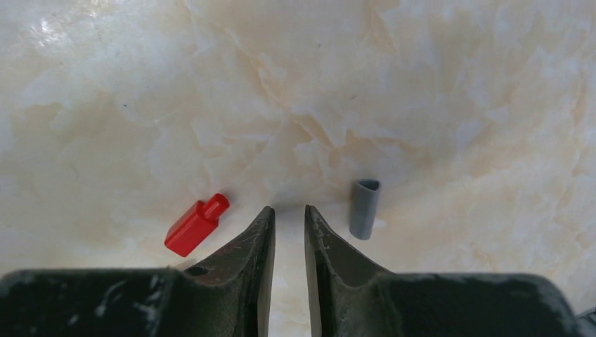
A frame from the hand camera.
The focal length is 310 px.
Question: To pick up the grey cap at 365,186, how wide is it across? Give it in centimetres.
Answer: Somewhere near 1.3cm.

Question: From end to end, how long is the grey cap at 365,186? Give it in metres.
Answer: It measures roughly 0.032m.

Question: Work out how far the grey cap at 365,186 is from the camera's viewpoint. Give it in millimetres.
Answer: Roughly 156mm.

